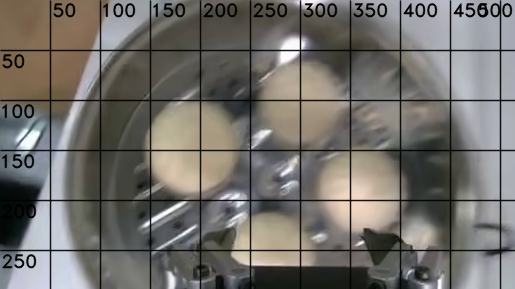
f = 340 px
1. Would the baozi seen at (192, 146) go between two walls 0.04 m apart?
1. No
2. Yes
1. No
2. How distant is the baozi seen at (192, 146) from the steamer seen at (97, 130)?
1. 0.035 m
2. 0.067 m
2. 0.067 m
